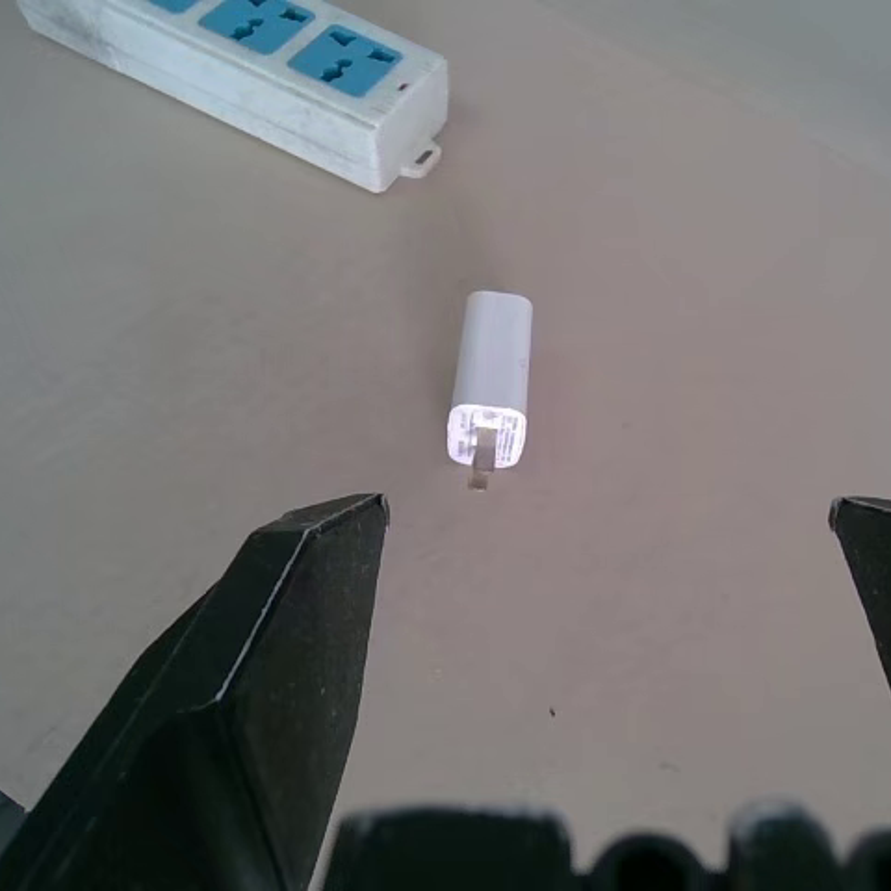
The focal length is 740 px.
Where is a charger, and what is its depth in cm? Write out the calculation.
Location: (490, 383)
Edge pixels: (480, 487), (502, 291)
Apparent span = √((502 − 480)² + (487 − 291)²) = 197 px
Physical span ≈ 7.0 cm
Depth = focal length × physical span ÷ apparent span = 740 × 7.0 ÷ 197 = 26.3 cm
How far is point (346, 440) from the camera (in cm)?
26.1
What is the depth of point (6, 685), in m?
0.205
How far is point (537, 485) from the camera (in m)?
0.268
